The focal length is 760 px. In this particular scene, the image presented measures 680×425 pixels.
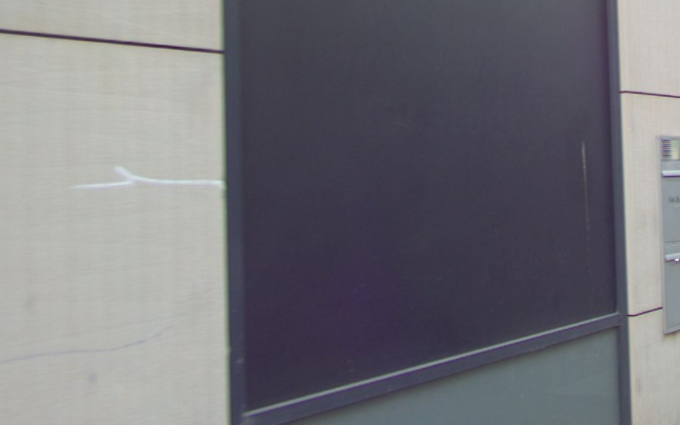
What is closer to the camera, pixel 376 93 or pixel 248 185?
pixel 248 185

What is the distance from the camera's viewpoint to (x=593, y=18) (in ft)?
10.8

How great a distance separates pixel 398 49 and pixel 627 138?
1.40 metres

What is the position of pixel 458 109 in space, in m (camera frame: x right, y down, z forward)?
(0.43, -0.36, 2.74)

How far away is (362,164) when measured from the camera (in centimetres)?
250

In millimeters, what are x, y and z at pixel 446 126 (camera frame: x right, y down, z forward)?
(386, -300, 2730)

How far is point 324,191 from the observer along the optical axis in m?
2.35

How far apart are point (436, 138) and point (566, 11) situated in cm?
93

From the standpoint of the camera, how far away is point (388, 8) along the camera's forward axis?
8.32ft

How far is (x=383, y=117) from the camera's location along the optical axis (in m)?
2.53

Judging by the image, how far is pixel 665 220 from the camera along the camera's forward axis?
3551 millimetres

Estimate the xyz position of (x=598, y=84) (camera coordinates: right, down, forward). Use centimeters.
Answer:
(116, -55, 328)

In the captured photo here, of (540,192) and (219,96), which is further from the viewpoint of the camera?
(540,192)

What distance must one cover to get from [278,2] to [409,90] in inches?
22.0

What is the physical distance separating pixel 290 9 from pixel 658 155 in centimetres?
211

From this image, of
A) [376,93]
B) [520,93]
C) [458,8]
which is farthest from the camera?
[520,93]

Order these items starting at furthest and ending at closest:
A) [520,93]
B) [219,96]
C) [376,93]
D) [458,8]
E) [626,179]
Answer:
1. [626,179]
2. [520,93]
3. [458,8]
4. [376,93]
5. [219,96]

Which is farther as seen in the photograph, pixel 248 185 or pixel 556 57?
pixel 556 57

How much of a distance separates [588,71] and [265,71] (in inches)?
65.6

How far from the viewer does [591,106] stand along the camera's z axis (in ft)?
10.8

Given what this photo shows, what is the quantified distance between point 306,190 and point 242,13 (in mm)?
543

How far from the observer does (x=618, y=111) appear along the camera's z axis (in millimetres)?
3383

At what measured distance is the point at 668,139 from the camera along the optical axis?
3559mm
